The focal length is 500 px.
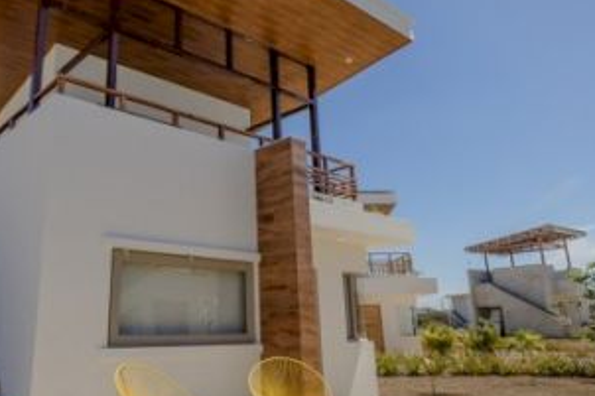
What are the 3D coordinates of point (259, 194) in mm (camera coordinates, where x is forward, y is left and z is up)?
(8047, 680, 73)

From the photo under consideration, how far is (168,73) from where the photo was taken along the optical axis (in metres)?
11.0

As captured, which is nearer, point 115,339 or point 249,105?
point 115,339

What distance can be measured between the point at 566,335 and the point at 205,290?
37.9 m

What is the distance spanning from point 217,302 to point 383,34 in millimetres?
6488

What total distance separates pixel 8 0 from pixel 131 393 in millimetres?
7155

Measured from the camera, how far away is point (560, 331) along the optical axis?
3935cm

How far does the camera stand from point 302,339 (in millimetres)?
7029

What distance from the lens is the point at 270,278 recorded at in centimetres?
756

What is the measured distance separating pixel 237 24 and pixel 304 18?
1290 millimetres

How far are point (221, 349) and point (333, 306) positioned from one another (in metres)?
2.74

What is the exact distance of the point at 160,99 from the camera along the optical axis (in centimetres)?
1095

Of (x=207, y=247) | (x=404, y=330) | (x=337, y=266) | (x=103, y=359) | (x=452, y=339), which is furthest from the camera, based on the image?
(x=404, y=330)

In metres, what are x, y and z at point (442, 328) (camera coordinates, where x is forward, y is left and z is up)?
(17.39, -4.41, -4.15)

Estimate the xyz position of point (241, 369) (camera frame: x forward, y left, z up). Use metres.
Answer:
(7.12, 0.85, -2.42)

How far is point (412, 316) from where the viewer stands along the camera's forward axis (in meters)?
31.2

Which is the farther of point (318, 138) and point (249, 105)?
point (249, 105)

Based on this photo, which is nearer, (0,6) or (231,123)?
(0,6)

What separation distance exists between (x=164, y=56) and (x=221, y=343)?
6.26 m

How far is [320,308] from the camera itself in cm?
896

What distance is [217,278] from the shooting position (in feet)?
23.9

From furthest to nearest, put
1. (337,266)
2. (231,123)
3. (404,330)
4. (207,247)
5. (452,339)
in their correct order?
(404,330) > (452,339) > (231,123) > (337,266) > (207,247)

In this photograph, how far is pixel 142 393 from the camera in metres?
5.06
